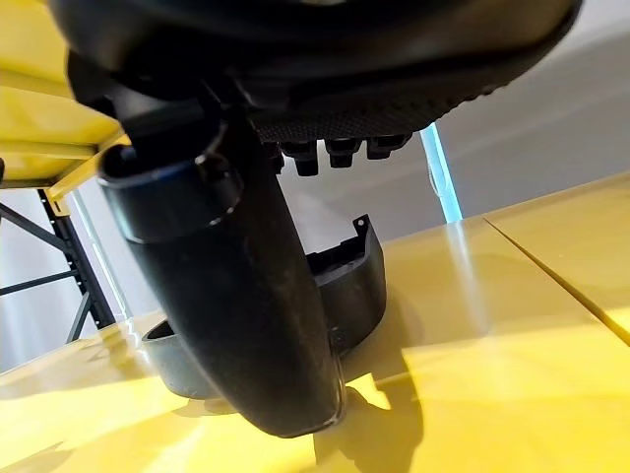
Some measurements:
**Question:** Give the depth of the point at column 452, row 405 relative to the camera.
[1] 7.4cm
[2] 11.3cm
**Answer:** [2] 11.3cm

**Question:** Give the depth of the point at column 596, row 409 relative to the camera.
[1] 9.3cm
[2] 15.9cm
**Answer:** [1] 9.3cm

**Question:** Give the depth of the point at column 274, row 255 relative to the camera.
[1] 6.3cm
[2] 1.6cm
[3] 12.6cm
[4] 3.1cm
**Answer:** [1] 6.3cm

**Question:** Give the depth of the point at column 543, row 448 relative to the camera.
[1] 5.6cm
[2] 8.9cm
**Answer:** [2] 8.9cm

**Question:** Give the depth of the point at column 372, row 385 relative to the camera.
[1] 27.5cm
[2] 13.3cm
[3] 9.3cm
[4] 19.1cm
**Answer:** [2] 13.3cm

